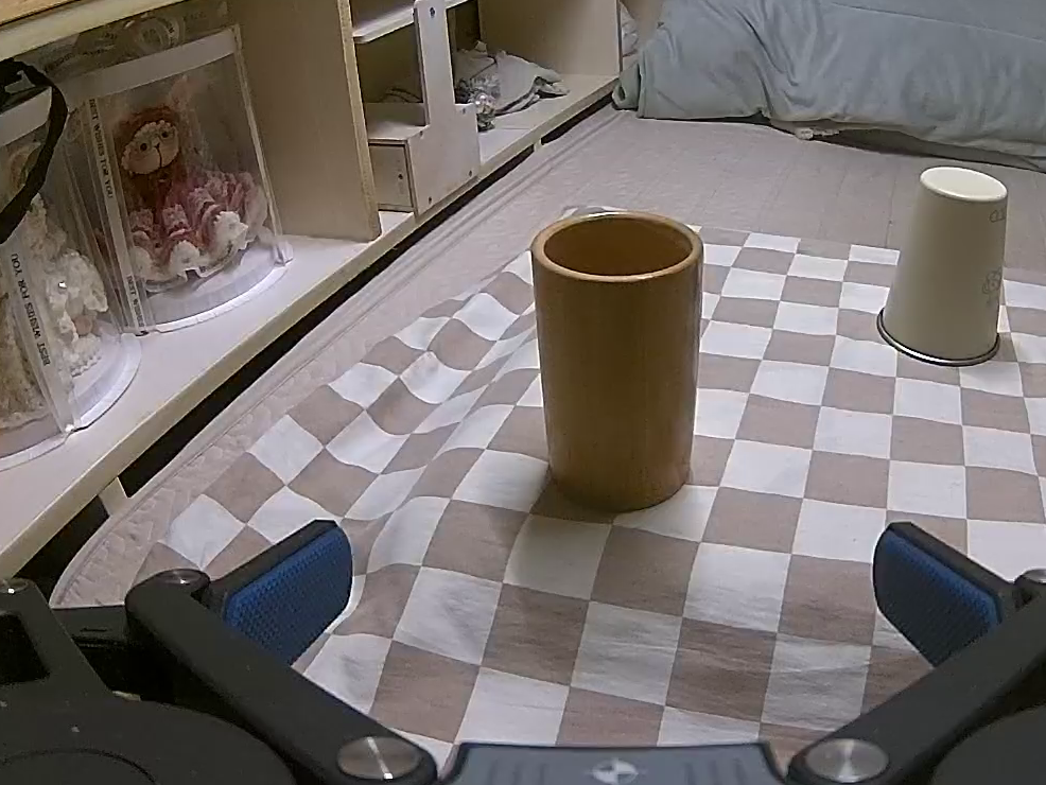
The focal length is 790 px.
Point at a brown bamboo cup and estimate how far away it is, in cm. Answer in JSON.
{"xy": [617, 361], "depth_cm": 31.9}
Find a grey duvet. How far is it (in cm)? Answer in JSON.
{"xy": [1040, 69], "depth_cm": 98.4}
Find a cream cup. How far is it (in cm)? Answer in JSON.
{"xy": [949, 265], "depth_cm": 44.0}
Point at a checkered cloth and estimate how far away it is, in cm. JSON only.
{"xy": [827, 472], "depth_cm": 37.7}
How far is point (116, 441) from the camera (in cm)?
43.8
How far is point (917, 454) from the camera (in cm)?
38.5
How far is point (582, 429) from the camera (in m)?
0.34
